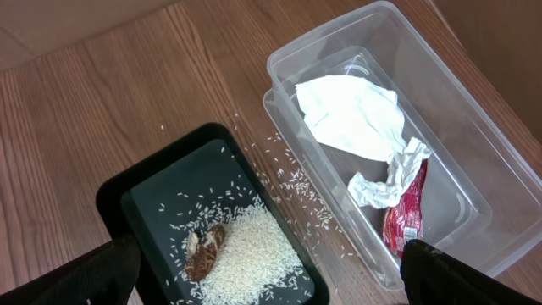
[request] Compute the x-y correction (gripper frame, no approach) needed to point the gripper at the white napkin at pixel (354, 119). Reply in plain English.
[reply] It's 11.7 centimetres right and 5.6 centimetres down.
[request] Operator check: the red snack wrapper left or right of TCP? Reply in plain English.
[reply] Right, I think.
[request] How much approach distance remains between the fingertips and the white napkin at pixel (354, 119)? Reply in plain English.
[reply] 30.2 centimetres ahead.
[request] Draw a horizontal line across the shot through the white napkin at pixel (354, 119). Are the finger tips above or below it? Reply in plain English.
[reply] The finger tips appear below the white napkin at pixel (354, 119) in the shot.
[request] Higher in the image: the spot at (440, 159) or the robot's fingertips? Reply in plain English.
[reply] In the image, the spot at (440, 159) appears higher than the robot's fingertips.
